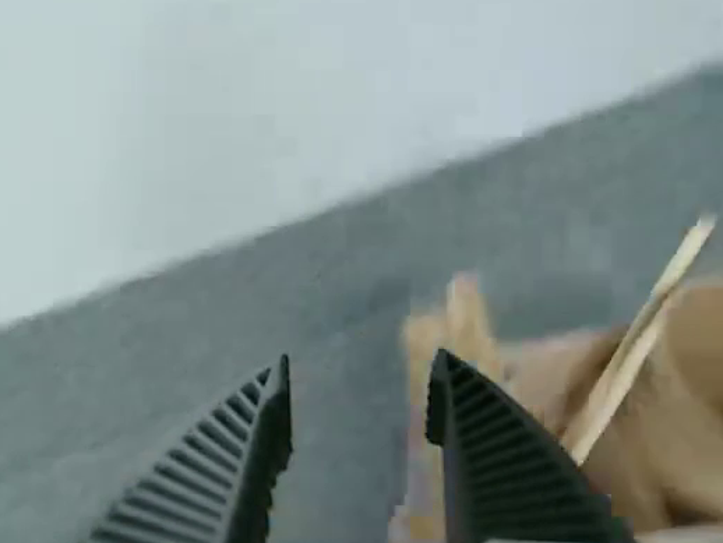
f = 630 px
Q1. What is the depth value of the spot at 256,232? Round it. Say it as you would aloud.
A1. eighteen inches

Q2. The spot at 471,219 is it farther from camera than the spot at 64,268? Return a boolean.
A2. true

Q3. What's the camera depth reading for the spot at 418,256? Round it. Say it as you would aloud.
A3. nineteen inches

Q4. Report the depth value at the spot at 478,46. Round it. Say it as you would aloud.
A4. eighteen inches

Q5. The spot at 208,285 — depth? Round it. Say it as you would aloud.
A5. eighteen inches

